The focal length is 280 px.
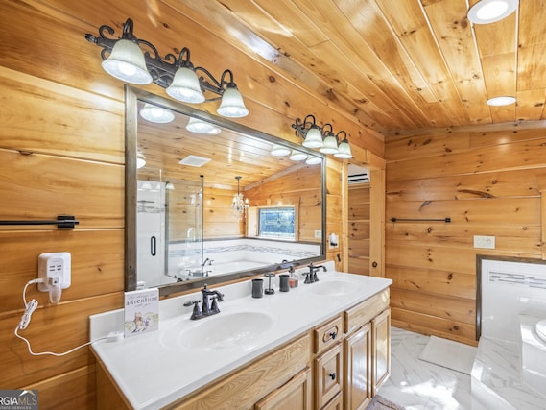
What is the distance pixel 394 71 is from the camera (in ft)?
6.12

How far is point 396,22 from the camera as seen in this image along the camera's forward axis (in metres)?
1.40

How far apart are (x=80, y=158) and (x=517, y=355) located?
3.57 metres

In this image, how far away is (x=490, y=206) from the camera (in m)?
2.75

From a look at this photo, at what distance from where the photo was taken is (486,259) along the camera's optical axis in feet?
9.01

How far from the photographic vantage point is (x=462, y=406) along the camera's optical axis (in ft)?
6.41

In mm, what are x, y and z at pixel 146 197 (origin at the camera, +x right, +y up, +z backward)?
(-581, 35, -1300)

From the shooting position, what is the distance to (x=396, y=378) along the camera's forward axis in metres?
2.31

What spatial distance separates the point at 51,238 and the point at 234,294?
0.93 m

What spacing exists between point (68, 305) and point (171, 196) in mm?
621

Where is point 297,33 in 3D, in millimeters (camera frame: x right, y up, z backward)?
(145, 986, -1584)

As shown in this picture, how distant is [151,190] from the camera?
133 cm

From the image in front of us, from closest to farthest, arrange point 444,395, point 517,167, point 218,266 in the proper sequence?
1. point 218,266
2. point 444,395
3. point 517,167

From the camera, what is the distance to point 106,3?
3.84 ft

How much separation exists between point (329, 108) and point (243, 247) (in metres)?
1.49

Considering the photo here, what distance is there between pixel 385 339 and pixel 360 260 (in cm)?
177

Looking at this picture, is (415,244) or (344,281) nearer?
(344,281)

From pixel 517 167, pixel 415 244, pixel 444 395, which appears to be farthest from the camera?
pixel 415 244

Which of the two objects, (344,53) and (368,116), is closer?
(344,53)

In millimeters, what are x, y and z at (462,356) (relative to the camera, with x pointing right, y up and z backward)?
(1830, -1459, -2589)

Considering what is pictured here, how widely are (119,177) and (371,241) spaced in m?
3.02

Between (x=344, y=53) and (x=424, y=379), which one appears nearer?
(x=344, y=53)

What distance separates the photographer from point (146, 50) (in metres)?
1.28
